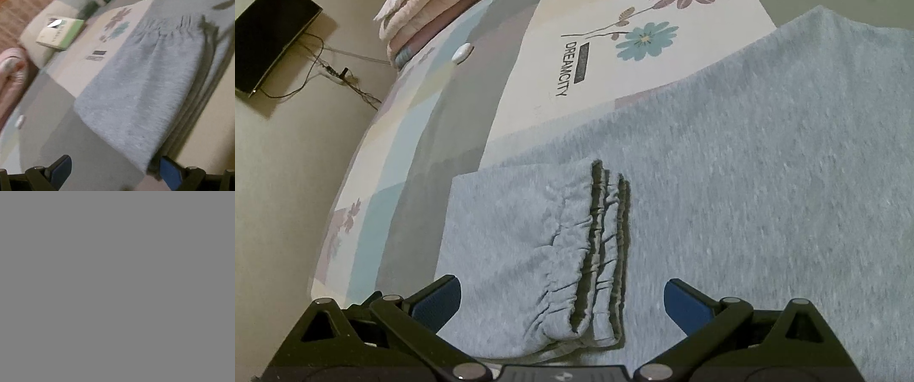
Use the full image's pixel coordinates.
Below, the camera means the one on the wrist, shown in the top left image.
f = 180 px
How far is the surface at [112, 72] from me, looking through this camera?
The surface at [112, 72] sits about 275 mm away.
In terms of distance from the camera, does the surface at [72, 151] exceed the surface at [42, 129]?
no
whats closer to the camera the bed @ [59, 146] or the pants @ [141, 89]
The pants is closer.
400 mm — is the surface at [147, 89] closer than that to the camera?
yes
